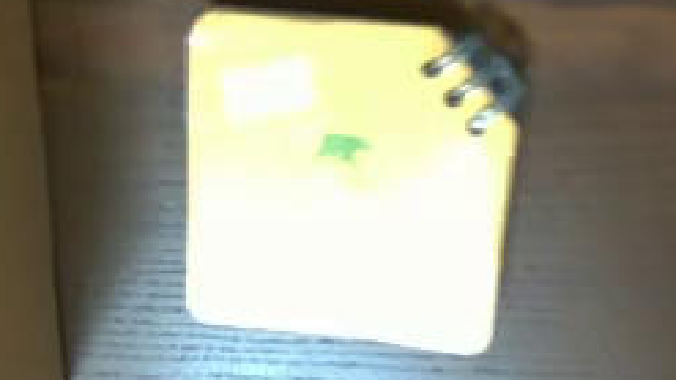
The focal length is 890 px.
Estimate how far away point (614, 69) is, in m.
0.213
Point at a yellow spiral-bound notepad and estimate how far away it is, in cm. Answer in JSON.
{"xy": [348, 110], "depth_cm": 21.6}
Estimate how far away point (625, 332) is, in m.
0.234
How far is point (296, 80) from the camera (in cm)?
21.6
